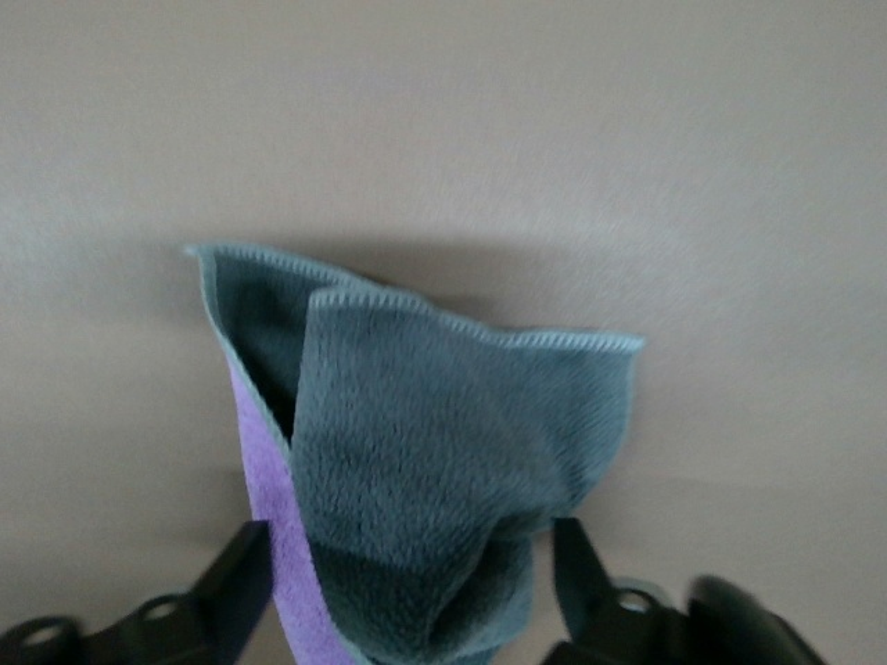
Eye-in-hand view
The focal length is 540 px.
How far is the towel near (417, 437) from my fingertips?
1.7 in
